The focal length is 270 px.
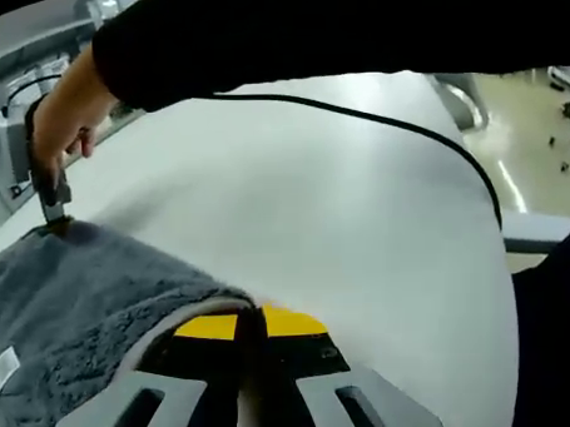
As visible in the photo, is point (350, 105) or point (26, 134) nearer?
point (26, 134)

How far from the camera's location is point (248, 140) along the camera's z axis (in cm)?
32.7

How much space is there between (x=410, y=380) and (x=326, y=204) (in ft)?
0.416

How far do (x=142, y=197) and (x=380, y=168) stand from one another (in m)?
0.265

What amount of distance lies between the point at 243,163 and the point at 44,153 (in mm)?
206

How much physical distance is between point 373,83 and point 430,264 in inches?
14.39

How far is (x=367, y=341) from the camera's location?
103mm

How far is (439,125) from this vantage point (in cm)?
22.4

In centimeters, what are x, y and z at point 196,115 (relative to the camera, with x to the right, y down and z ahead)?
(-20.8, -23.1, 57.4)

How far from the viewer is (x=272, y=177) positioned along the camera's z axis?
0.772ft

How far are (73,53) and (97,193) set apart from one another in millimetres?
2955

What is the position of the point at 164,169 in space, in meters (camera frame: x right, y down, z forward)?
(-0.167, -0.060, 0.340)

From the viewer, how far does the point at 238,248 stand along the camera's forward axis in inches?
6.83

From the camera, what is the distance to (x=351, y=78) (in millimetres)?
447

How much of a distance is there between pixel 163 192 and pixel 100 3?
292.4 cm

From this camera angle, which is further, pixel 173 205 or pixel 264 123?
pixel 264 123

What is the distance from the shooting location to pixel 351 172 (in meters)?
0.206

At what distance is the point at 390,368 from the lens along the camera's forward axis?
0.294 feet

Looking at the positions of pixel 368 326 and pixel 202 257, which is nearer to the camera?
pixel 368 326

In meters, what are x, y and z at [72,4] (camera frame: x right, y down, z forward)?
(-2.373, -2.416, 1.556)

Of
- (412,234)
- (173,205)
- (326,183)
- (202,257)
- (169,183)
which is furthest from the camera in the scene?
(169,183)

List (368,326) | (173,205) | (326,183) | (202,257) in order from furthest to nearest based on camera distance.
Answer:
(173,205) > (326,183) > (202,257) > (368,326)

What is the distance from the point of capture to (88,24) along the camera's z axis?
149.3 centimetres
